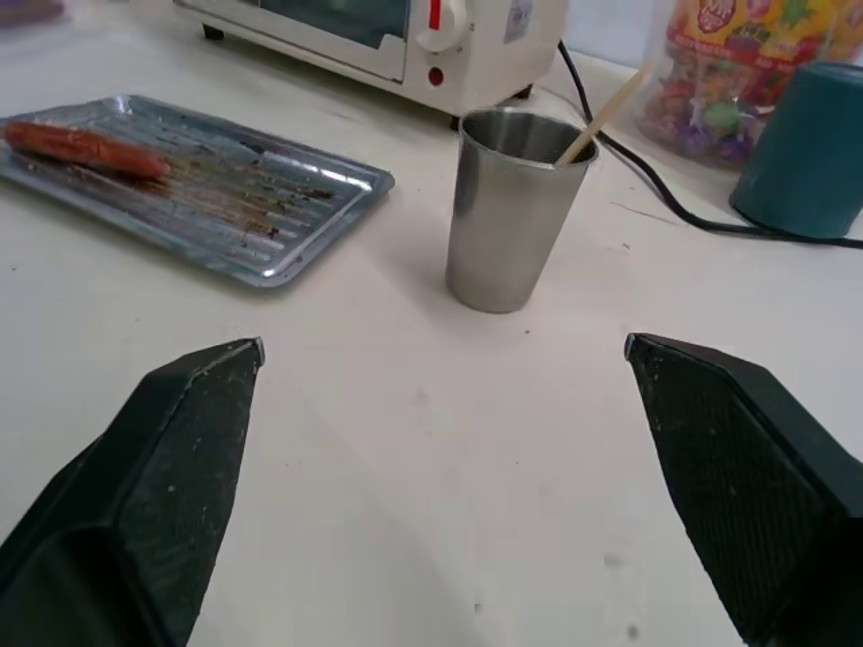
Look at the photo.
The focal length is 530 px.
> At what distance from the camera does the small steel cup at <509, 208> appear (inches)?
9.3in
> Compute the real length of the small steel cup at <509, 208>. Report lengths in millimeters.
99mm
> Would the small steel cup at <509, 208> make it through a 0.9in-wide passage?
No
